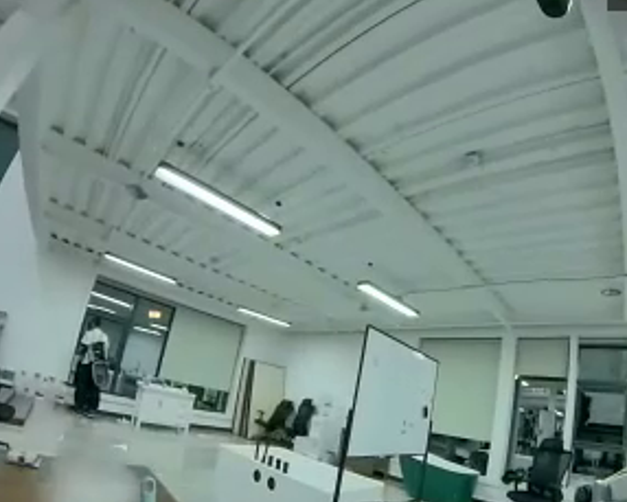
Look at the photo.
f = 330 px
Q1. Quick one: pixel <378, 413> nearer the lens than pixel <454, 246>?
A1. yes

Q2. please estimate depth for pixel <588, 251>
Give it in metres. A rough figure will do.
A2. 2.5 metres

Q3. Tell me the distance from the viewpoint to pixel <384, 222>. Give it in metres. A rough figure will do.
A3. 3.2 metres

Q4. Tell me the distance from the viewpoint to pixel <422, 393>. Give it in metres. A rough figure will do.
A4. 2.5 metres

